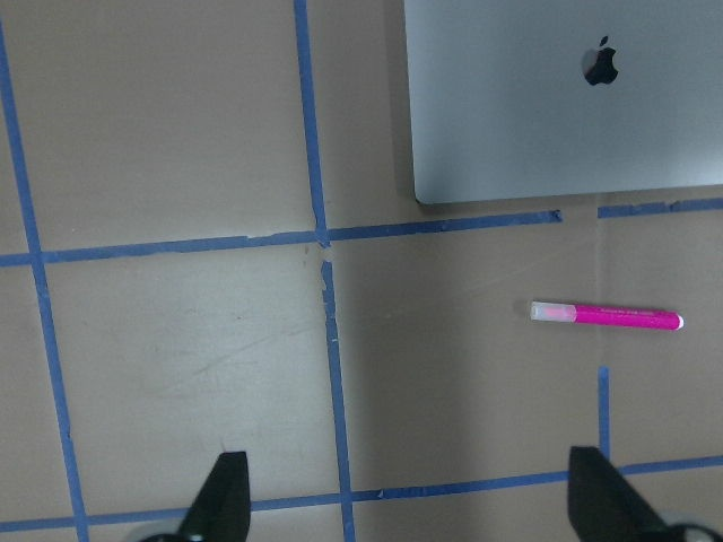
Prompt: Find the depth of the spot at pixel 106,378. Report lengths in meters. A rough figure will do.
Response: 0.46

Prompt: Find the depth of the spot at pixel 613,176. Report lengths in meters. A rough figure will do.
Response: 0.44

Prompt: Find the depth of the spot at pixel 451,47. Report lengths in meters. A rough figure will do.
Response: 0.42

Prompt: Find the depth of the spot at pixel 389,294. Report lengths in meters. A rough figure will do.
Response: 0.46

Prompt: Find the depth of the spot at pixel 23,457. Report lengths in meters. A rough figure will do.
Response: 0.47

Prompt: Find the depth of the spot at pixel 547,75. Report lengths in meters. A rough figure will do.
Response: 0.42

